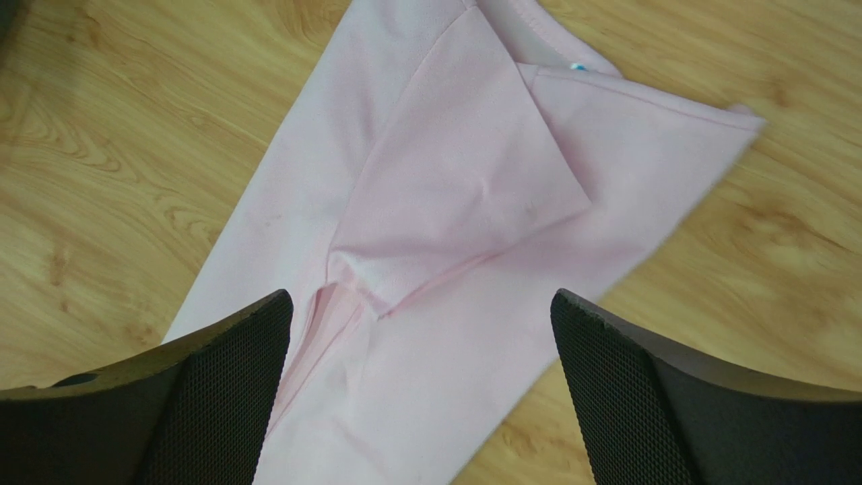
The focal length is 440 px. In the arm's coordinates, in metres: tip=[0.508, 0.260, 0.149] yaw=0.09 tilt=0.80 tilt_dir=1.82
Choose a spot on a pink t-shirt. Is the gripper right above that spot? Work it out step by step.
Pink t-shirt: pixel (480, 174)
Where the gripper would land: (459, 250)
Gap right in the picture ≈ 0.013 m
Gap up in the picture ≈ 0.047 m
Picture right, in the arm's axes = (cos(yaw), sin(yaw)) = (cos(0.09), sin(0.09)) = (0.996, 0.090)
Picture up, in the arm's axes = (-sin(yaw), cos(yaw)) = (-0.090, 0.996)
Move = gap right × picture right + gap up × picture up = 0.013 × (0.996, 0.090) + 0.047 × (-0.090, 0.996) = (0.009, 0.048) m
Target = tip + move = (0.508, 0.260) + (0.009, 0.048) = (0.517, 0.308) m
Length of the move = √(0.009² + 0.048²) = 0.049 m
Lined up (within 0.02 m)? 0.049 ≥ 0.02, so no
